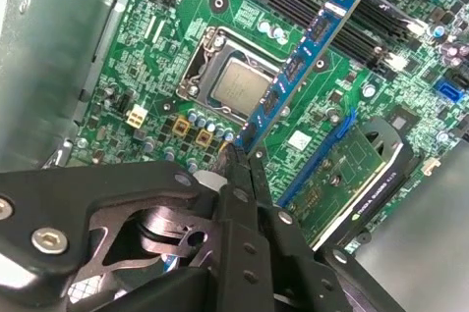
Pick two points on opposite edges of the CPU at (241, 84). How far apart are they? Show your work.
Actual span ≈ 2.9 cm
Edge pixels: (229, 107), (251, 67)
Apparent span = √((251 - 229)² + (107 - 67)²) = 46 px
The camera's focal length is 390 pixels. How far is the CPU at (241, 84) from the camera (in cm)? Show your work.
Depth = focal length × actual span / apparent span = 390 × 2.9 / 46 = 24.6 cm
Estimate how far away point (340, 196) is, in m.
0.232
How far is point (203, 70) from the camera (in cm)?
25.4
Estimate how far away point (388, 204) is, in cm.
30.6
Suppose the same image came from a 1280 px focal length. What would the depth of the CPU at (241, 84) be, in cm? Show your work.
Depth = focal length × actual span / apparent span = 1280 × 2.9 / 46 = 80.7 cm
